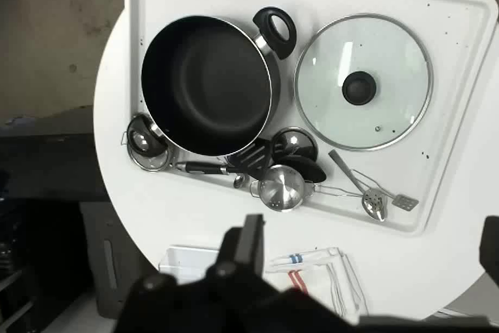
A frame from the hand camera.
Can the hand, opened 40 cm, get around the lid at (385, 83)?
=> yes
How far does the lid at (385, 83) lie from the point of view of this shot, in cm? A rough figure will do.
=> Roughly 72 cm.
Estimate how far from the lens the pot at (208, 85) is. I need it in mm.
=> Approximately 805 mm.
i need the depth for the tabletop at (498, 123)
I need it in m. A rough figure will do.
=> The camera is 0.71 m from the tabletop at (498, 123).
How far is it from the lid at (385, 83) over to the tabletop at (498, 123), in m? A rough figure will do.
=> 0.21 m or so.
